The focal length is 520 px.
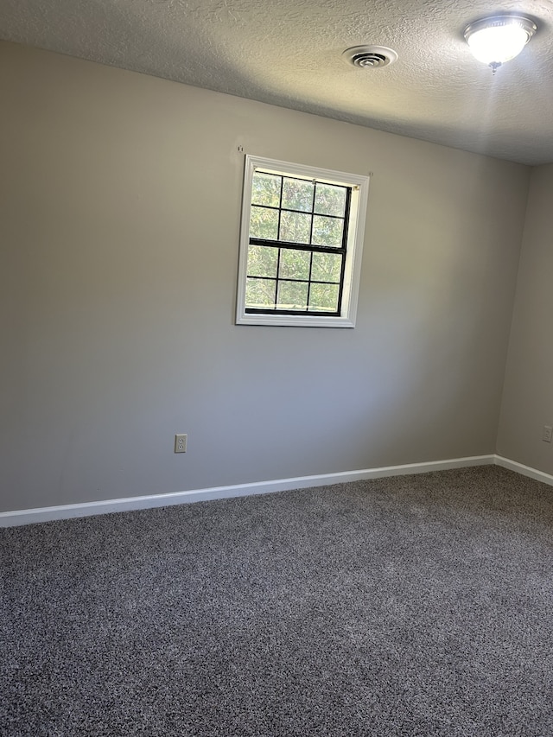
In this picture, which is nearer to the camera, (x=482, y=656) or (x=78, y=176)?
(x=482, y=656)

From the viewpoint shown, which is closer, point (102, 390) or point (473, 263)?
point (102, 390)

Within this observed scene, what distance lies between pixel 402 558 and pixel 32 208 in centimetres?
267

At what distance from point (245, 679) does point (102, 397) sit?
1732mm

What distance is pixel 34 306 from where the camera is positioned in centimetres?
278

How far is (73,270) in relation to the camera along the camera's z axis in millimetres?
2836

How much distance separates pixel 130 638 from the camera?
6.68 ft

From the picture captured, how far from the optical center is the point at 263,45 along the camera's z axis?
2.38m

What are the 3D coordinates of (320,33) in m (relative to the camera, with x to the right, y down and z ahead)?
(0.18, -1.42, 2.22)

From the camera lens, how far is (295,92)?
2.95 m

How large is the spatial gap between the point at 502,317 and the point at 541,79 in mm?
2147

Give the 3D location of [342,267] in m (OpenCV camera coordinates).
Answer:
(0.46, -0.71, 3.67)

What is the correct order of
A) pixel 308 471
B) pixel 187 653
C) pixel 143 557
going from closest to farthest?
pixel 187 653 → pixel 143 557 → pixel 308 471

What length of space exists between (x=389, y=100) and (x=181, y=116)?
118cm

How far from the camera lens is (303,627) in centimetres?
219

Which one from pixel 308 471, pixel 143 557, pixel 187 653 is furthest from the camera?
pixel 308 471

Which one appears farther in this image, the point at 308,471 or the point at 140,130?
the point at 308,471

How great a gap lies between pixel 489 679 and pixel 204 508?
1.83 m

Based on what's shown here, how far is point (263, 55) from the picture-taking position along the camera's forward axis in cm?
249

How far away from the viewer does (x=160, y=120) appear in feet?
9.60

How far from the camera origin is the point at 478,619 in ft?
7.64

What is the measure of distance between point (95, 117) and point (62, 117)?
0.16 m

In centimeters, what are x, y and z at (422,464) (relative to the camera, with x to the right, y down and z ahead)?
(117, 76, 418)
